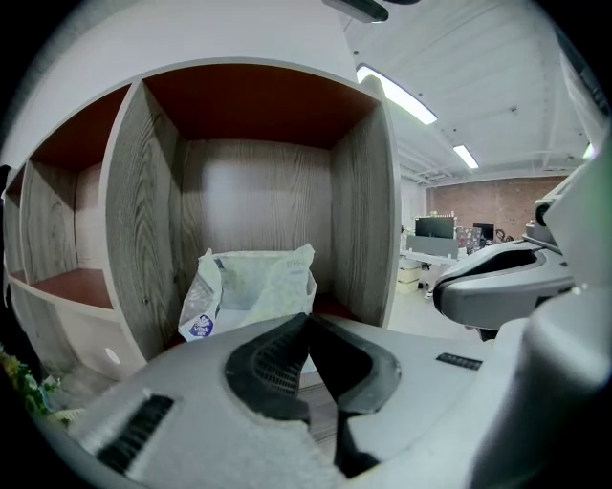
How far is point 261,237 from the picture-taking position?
0.211 metres

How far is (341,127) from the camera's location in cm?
16.0

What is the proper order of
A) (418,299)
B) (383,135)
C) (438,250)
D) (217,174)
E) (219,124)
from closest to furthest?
(383,135)
(219,124)
(217,174)
(438,250)
(418,299)

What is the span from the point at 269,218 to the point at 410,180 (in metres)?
4.840

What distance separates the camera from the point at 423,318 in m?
1.390

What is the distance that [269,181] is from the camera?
0.669ft

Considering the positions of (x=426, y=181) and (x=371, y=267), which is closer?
(x=371, y=267)

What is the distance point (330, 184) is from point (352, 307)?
0.195 metres

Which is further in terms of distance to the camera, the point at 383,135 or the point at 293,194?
the point at 293,194

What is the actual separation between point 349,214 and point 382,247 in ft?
0.229

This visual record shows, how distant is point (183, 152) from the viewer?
0.151 meters

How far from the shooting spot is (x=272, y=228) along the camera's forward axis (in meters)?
0.214

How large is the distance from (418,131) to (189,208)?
316.9 centimetres

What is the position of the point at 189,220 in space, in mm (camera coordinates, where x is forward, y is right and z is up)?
(174, -166, 35)

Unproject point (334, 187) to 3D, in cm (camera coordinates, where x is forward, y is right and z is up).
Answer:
(22.2, 4.6, 9.2)

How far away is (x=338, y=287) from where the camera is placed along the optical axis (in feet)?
0.741

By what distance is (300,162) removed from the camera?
0.703 ft
